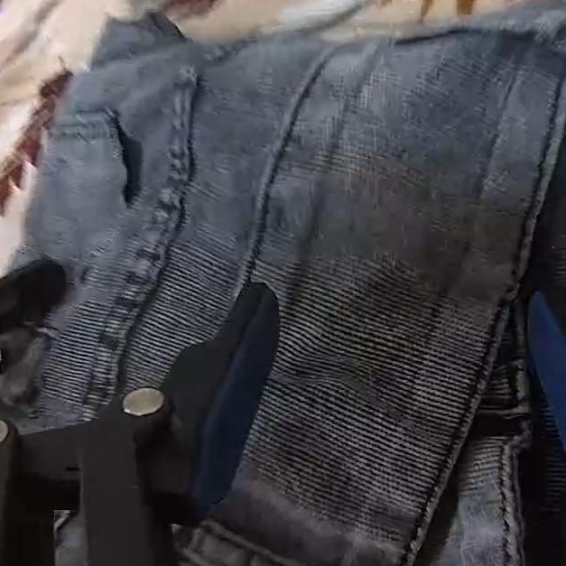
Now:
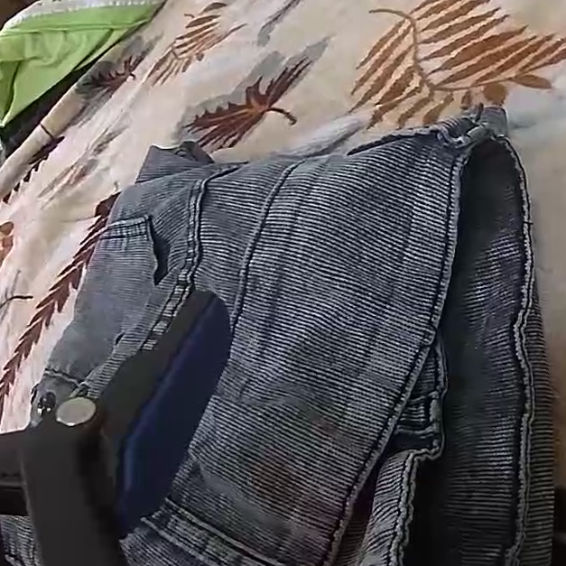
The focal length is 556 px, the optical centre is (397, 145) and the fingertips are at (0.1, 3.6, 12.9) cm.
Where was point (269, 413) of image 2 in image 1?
[314, 396]
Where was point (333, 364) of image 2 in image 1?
[395, 329]
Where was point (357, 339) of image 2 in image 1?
[425, 296]
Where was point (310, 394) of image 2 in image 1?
[366, 368]
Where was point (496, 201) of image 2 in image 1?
out of view
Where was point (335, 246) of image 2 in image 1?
[397, 173]
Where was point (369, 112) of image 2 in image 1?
out of view
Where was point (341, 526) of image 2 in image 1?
[419, 536]
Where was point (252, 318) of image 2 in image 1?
[276, 264]
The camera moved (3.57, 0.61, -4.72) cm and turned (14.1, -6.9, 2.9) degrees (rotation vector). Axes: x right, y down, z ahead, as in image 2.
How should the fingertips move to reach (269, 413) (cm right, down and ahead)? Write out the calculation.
In image 1: (314, 396)
Lens distortion: significant, but it mostly cancels in the depth
With the camera's turn undone = (314, 396) rotated by (-14.1, 6.9, -2.9) degrees = (392, 585)
Parallax in y = 585 - 413 = 172 px
Pixels from centre = 585 - 145 = 440 px
Depth = (focal length · move down - pixels from centre · move ahead) / parallax = (556 · 0.61 - 440 · (-4.72)) / 172 = (339.16 - (-2076.8)) / 172 = 2415.96 / 172 = 14.0 cm
Right of the camera ≈ -3.6 cm
Down from the camera ≈ 7.5 cm
Offset = (right, down, depth) - fingertips = (-3.6, 7.5, 14.0) - (0.1, 3.6, 12.9) = (-3.7, 3.9, 1.1) cm
Between the fingers? no
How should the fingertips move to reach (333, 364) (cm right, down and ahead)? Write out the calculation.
In image 1: (395, 329)
Lens distortion: significant, but it mostly cancels in the depth
With the camera's turn undone = (395, 329) rotated by (-14.1, 6.9, -2.9) degrees = (481, 499)
Parallax in x = 481 - 333 = 148 px
Pixels from centre = 481 - 397 = 84 px
Depth = (focal length · move right - pixels from centre · move ahead) / parallax = (556 · 3.57 - 84 · (-4.72)) / 148 = (1984.92 - (-396.48)) / 148 = 2381.4 / 148 = 16.1 cm
Right of the camera ≈ -2.0 cm
Down from the camera ≈ 6.7 cm
Offset = (right, down, depth) - fingertips = (-2.0, 6.7, 16.1) - (0.1, 3.6, 12.9) = (-2.1, 3.1, 3.2) cm
Between the fingers? no
